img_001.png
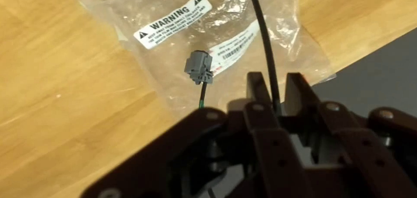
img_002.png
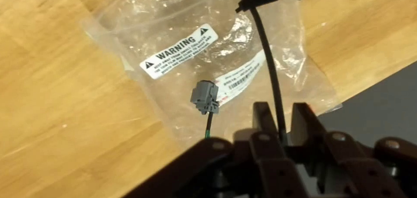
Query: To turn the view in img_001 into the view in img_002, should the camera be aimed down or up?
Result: Up.
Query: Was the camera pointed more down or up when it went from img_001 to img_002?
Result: Up.
